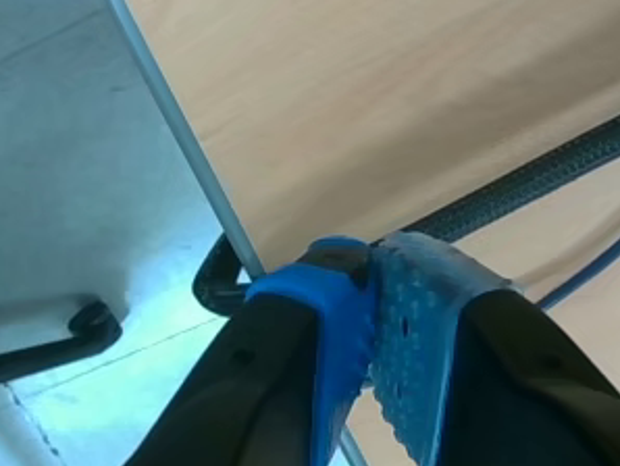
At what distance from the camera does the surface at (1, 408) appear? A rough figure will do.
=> 133 cm
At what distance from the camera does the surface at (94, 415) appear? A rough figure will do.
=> 133 cm
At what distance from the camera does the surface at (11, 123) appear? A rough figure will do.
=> 113 cm
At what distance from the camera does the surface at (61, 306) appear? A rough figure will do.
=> 125 cm
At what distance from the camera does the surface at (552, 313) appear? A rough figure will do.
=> 36 cm
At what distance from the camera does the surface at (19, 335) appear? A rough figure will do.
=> 127 cm
